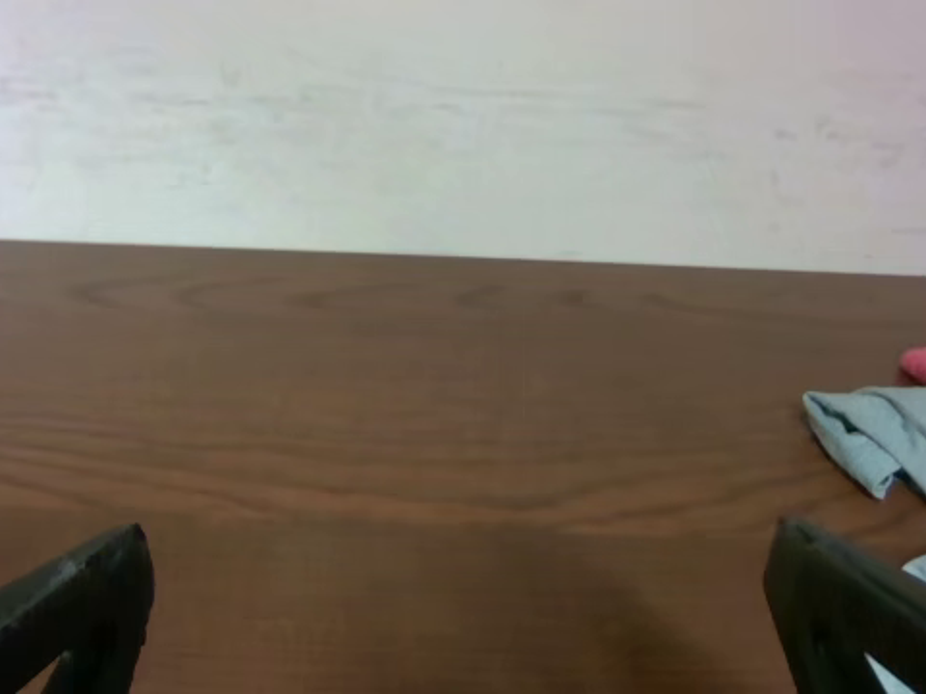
gripper lateral delta to the light blue garment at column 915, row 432 (mm; count left as positive): -261
the light blue garment along-axis offset from the gripper tips (mm): 229
